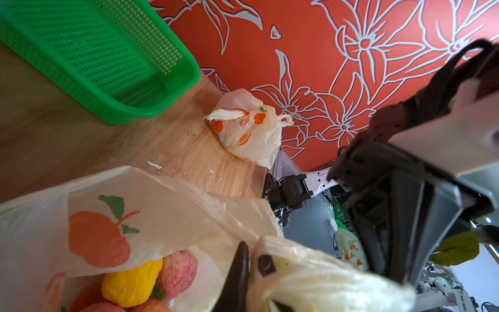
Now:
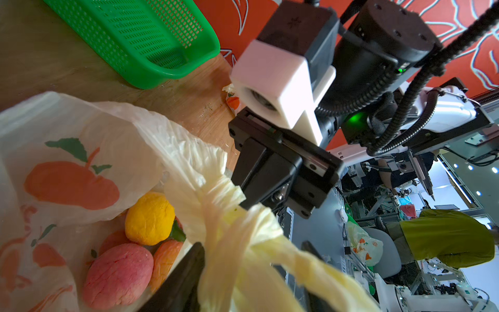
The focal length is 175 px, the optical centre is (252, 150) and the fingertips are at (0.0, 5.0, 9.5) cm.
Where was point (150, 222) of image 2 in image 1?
[131, 286]
